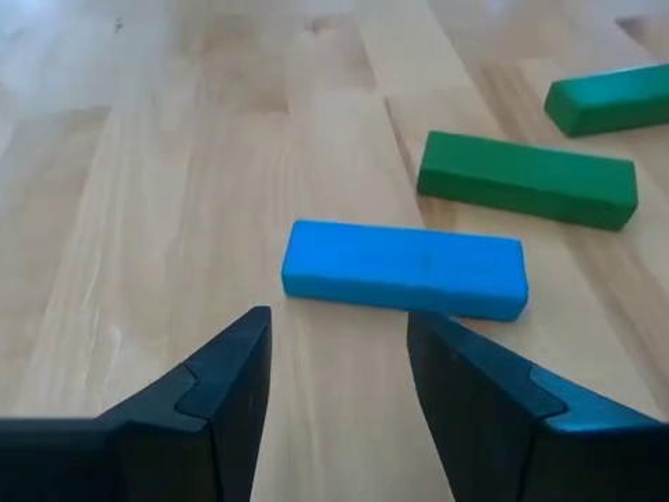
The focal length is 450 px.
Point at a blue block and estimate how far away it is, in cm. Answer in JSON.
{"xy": [409, 269], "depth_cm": 14.3}
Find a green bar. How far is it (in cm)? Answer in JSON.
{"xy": [560, 186], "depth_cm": 16.1}
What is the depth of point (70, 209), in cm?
19.1
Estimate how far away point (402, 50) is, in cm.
25.2
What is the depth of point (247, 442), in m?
0.083
